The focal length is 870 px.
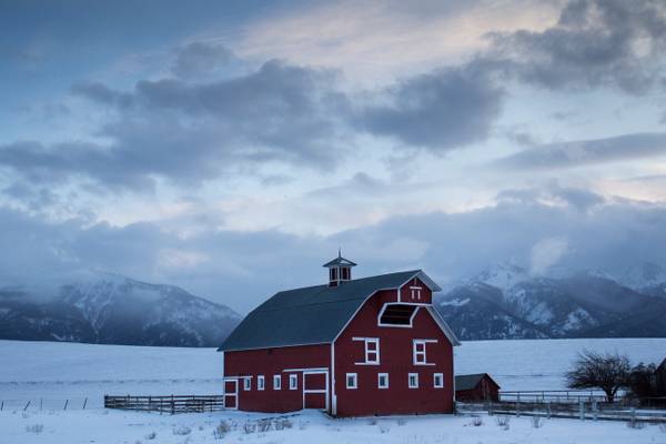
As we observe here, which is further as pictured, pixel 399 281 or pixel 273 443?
pixel 399 281

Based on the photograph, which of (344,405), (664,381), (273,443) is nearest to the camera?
(273,443)

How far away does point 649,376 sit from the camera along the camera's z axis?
63.9 m

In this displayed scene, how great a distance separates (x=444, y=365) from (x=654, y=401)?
15970mm

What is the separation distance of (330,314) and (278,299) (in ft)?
37.6

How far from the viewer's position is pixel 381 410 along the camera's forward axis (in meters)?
54.5

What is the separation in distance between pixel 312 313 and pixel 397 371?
7.04 m

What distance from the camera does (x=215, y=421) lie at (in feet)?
167

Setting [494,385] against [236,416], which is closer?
[236,416]

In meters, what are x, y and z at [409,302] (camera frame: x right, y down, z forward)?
(4.82, 5.11, 55.00)

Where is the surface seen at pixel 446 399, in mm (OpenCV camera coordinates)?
(7620, 11857, 58062)

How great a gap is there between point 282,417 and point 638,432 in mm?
21243

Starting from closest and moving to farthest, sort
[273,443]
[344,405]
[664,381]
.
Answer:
1. [273,443]
2. [344,405]
3. [664,381]

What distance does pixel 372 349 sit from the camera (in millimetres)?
55250

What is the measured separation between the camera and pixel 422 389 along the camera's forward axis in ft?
187

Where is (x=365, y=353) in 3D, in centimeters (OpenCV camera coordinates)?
(207, 832, 5481)

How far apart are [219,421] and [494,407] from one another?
779 inches

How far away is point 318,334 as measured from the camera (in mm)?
54875

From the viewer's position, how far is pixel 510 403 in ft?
207

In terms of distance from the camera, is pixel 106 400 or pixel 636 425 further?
pixel 106 400

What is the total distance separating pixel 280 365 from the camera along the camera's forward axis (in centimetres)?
5753

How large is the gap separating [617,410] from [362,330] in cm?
1637

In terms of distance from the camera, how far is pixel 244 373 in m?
61.3
